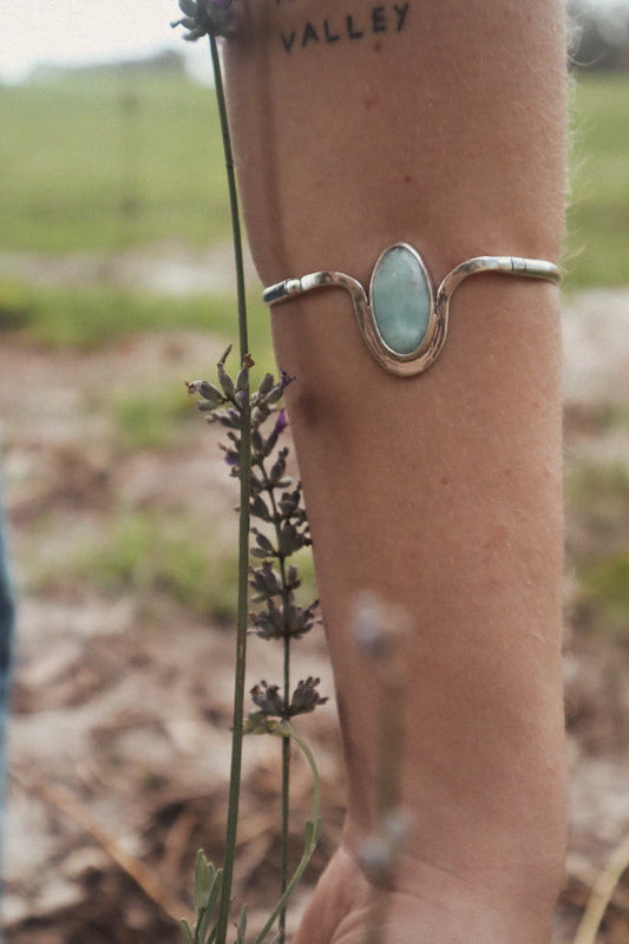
The estimated distance from the larimar stone at <400, 299> to the spot at pixel <334, 50> is 6.3 cm.
The spot at pixel <334, 50> lies at roughly 38.7 cm from the camera.
The estimated depth of the larimar stone from the camera is 38.3 cm.
The distance between the lens and the spot at pixel <438, 794> is 38.8 cm.
The camera's distance to the spot at pixel <444, 769> comes out to 38.7 cm.
